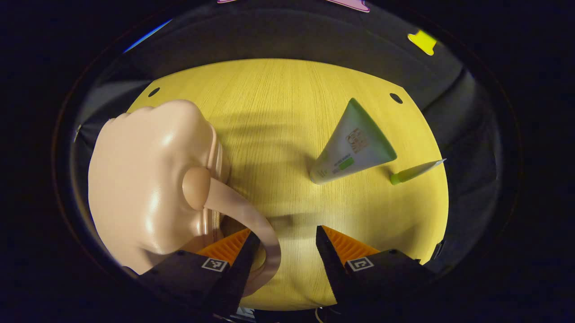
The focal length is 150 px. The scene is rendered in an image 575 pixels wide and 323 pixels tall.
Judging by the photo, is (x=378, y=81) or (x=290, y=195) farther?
(x=378, y=81)

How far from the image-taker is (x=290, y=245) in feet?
0.577

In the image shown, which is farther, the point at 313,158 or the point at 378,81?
the point at 378,81

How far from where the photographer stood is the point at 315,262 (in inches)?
6.57

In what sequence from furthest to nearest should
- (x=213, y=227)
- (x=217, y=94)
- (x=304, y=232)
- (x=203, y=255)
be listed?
(x=217, y=94)
(x=304, y=232)
(x=213, y=227)
(x=203, y=255)

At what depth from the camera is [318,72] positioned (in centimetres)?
31.4

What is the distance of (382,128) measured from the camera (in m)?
0.263

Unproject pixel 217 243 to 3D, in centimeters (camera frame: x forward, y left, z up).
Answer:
(9.3, 5.9, -7.6)

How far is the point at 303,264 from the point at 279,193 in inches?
5.27

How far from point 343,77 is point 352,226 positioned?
1.368 feet

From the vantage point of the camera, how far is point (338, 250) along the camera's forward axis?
8.7cm

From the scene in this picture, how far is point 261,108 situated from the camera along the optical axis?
0.255 meters

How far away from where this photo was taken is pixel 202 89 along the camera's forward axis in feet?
0.894

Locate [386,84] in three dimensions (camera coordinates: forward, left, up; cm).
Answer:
(34.0, -35.2, 31.9)

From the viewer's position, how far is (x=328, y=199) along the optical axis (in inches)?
7.99

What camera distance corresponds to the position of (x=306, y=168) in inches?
8.59

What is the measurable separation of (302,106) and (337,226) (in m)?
0.252

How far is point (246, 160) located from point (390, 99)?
441 millimetres

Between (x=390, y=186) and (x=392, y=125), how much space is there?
17.5 cm

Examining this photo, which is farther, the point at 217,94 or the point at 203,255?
the point at 217,94

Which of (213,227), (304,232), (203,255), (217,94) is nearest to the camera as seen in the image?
(203,255)

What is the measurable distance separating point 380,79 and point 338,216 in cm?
53.3

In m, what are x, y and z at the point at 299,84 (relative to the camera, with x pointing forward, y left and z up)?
(0.289, -0.029, 0.212)
